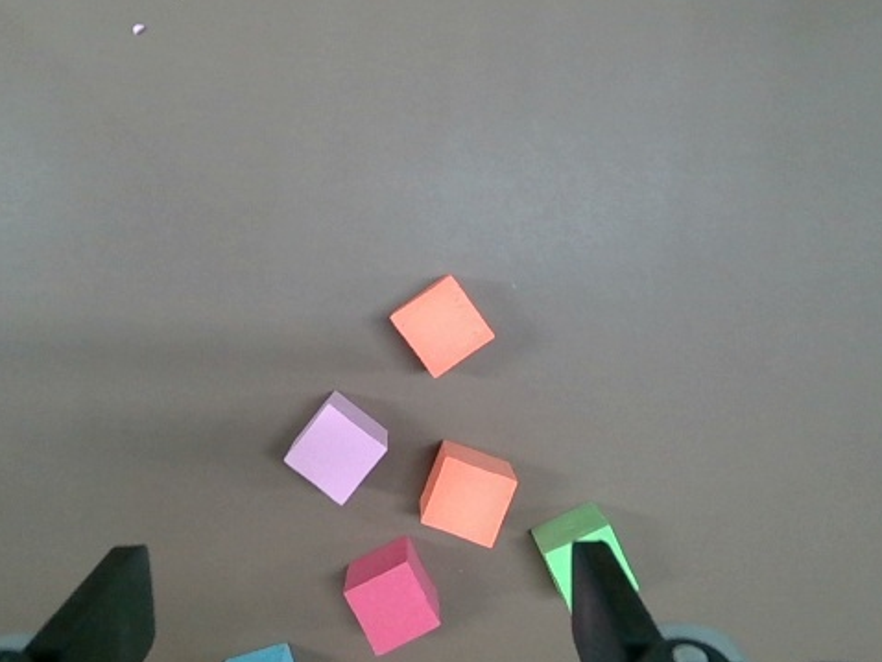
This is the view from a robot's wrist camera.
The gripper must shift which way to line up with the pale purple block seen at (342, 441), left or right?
left
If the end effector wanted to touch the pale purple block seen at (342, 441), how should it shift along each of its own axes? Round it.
left 2 in / down 4 in / forward 15 in
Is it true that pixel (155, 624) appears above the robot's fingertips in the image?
no
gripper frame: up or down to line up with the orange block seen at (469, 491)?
down
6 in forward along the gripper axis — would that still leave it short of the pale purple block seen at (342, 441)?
yes
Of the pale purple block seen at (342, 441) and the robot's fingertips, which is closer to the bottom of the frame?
the robot's fingertips
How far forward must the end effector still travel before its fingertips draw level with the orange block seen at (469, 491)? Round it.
15 in
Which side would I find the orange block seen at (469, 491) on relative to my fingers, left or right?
right
